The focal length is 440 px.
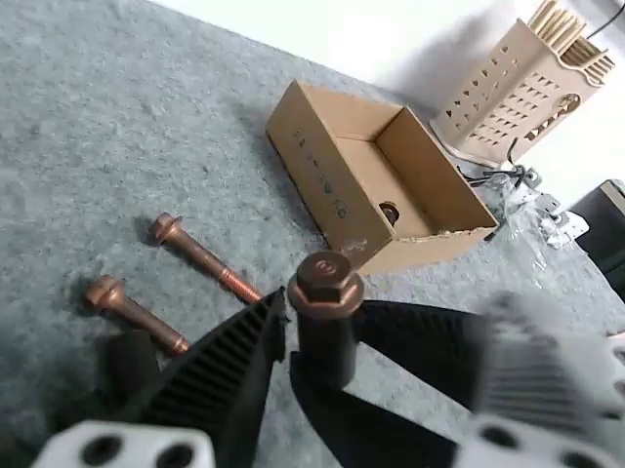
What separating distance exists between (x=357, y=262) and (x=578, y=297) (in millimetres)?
342

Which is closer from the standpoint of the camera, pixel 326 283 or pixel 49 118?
pixel 326 283

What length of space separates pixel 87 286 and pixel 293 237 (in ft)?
0.444

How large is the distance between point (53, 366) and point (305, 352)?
0.116 metres

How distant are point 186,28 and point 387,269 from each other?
286 mm

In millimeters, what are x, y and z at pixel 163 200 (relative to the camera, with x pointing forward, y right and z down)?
(261, -88, -20)

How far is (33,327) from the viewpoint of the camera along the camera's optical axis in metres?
0.181

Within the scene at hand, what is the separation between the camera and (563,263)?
541 mm

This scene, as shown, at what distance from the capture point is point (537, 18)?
53.9 cm

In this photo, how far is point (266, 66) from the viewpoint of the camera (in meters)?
0.444

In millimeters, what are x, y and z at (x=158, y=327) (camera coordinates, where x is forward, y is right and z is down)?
(200, -70, 42)

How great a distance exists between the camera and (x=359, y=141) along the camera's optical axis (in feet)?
1.461

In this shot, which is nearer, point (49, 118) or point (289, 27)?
point (49, 118)

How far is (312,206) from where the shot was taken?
12.90 inches

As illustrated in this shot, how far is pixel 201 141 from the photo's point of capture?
315mm

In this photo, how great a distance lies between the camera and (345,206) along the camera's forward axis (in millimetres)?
302

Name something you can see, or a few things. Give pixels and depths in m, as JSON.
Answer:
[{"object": "box", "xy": [322, 186], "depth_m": 0.318}, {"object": "sleeved bolt", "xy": [326, 293], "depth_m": 0.109}]

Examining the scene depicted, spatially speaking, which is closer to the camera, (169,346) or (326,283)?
(326,283)
